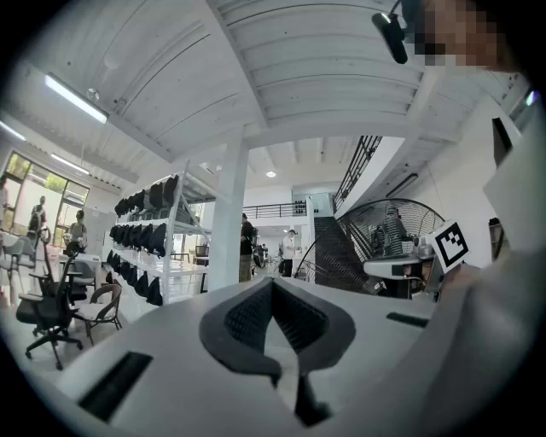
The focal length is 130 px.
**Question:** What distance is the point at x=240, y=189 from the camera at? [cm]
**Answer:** ~144 cm.

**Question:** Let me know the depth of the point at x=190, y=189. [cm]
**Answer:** ~129 cm.

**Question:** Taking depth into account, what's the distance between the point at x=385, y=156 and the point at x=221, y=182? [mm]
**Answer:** ~2681 mm.

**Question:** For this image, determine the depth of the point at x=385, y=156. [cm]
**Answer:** ~171 cm.

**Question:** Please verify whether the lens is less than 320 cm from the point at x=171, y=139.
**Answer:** Yes.

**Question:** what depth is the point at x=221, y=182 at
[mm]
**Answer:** ~1378 mm.

